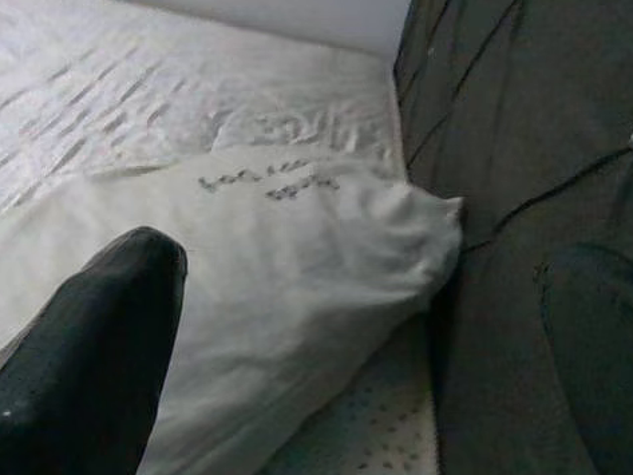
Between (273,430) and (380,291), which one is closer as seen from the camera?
(273,430)

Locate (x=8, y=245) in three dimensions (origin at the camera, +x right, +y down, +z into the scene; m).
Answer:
(-0.219, 0.006, 0.391)

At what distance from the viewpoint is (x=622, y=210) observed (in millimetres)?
294

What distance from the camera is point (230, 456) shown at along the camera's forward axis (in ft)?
1.161

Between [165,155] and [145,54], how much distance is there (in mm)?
398

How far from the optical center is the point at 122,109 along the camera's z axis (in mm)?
911

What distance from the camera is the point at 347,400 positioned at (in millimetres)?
520

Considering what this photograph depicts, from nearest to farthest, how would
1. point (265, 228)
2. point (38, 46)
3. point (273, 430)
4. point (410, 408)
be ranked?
point (273, 430) → point (265, 228) → point (410, 408) → point (38, 46)

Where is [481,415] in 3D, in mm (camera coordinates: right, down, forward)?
(126, 137, 420)

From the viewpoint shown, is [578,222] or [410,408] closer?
[578,222]

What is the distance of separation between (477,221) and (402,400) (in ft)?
0.616

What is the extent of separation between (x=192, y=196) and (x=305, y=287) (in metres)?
0.127

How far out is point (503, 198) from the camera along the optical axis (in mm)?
467

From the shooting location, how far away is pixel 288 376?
1.279 feet

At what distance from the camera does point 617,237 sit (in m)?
0.292

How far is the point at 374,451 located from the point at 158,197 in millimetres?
289

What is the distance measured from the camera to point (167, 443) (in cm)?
32.0

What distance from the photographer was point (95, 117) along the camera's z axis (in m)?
0.875

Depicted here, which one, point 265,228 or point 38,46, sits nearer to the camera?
point 265,228

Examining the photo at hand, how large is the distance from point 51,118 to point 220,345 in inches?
25.30

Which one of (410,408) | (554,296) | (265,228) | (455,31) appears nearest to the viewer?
(554,296)

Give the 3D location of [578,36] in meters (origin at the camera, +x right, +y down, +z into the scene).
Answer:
(0.188, -0.143, 0.389)

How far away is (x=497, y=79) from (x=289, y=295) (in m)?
0.313
